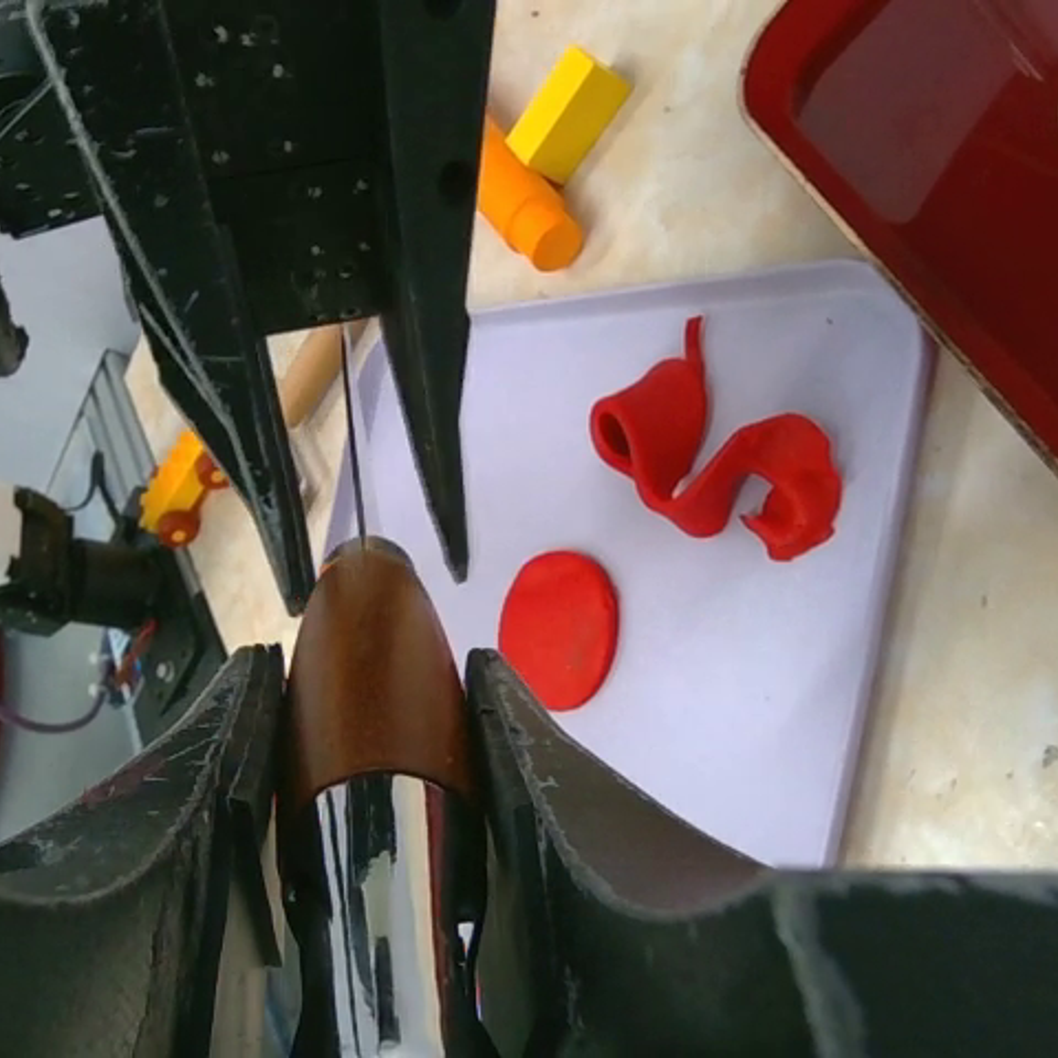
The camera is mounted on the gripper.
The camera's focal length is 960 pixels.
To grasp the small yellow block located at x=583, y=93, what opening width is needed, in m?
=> 0.033 metres.
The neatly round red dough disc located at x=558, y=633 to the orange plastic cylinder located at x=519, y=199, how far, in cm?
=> 19.1 centimetres.
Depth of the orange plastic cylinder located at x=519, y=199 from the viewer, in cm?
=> 42.0 centimetres.
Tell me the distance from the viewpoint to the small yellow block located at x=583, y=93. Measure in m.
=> 0.412 metres.
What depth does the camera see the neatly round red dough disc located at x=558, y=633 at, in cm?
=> 38.7 centimetres.
